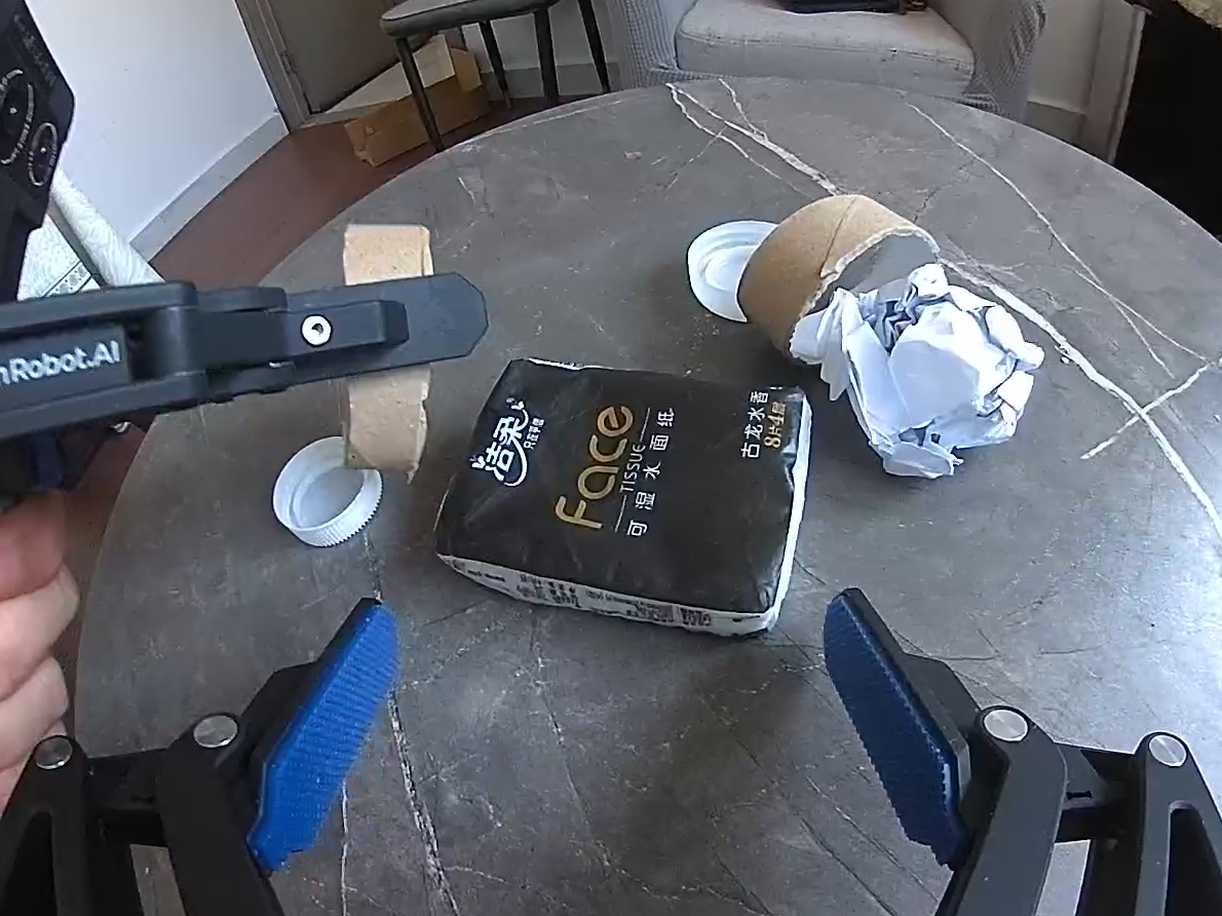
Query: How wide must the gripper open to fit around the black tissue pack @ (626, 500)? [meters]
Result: 0.073 m.
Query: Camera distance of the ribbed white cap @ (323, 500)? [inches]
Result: 6.6 in.
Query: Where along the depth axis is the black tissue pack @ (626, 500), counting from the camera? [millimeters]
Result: 129 mm.
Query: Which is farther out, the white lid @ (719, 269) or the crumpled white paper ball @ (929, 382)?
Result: The white lid.
